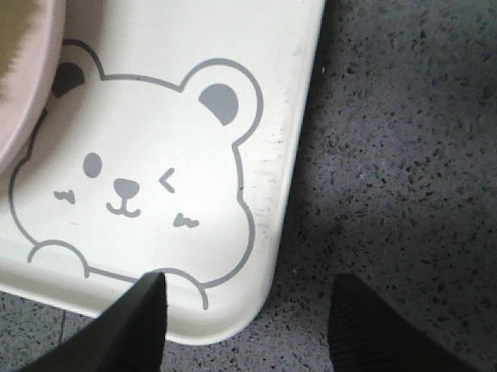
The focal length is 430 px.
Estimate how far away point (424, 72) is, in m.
0.15
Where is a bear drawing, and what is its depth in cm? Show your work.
Position in the image: (138, 188)
Opposite edges: (115, 277), (166, 82)
Size in pixels = √((166 - 115)² + (277 - 82)²) = 202 px
Real size ≈ 8.5 cm
Distance = focal length × real size / size in pixels = 430 × 8.5 / 202 = 18.1 cm
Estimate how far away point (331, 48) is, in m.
0.16
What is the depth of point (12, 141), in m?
0.16
